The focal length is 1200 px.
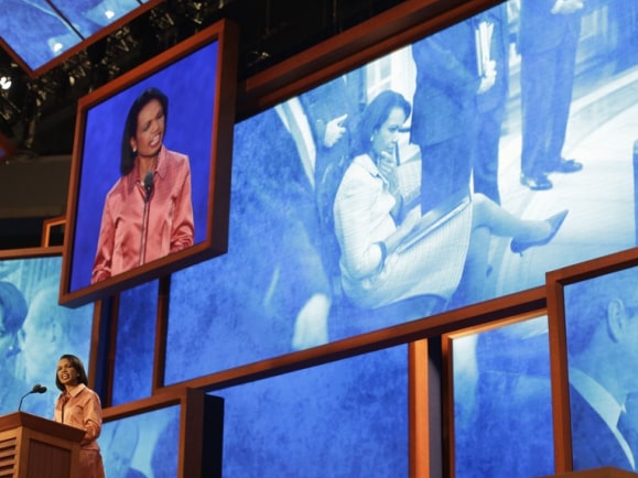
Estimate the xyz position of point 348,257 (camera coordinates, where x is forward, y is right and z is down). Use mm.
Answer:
(7701, 190, 116)

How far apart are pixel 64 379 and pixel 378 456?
207 cm

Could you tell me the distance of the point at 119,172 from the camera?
9.09 m

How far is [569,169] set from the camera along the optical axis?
6638mm

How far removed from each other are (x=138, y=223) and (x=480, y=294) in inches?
115

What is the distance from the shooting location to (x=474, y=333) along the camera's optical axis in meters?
8.26

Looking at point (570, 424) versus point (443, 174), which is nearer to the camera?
point (570, 424)

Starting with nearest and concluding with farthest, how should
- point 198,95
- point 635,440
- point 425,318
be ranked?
point 635,440 < point 425,318 < point 198,95

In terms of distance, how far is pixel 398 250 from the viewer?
24.3 ft

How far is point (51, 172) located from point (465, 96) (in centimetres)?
844

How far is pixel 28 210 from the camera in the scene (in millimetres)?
14609

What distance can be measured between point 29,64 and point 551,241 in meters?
5.08

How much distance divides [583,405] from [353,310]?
208 cm

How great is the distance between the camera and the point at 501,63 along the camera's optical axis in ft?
23.6

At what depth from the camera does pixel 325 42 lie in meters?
8.25

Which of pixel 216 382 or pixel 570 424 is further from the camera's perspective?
pixel 216 382

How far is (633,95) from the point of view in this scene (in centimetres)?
646

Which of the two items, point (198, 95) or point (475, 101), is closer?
point (475, 101)

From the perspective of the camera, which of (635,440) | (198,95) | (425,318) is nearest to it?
(635,440)

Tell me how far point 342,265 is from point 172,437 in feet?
5.84

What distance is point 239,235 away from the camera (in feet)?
28.2

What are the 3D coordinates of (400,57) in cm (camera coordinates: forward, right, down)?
(783, 53, -118)

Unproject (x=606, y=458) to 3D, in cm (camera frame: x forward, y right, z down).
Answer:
(566, 136, 104)
